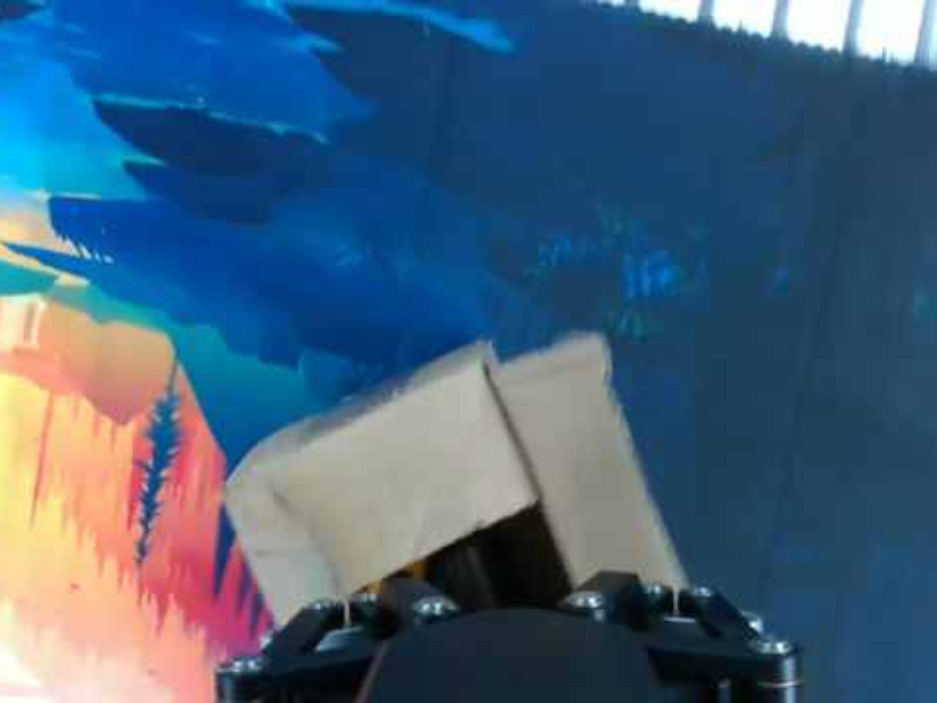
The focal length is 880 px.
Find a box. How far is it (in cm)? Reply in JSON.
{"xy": [483, 450], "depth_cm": 32.4}
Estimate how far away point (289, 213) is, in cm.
45.9
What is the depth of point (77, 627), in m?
0.468
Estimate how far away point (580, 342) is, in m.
0.291
